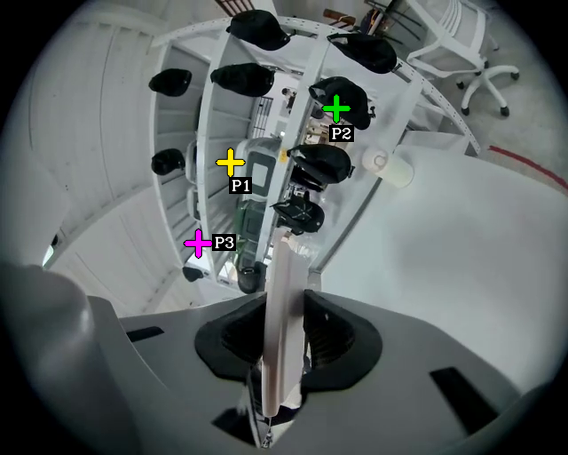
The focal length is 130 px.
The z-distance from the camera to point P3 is 151.8cm.
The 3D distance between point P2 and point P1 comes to 83.2cm.
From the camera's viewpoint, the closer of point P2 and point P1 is point P2.
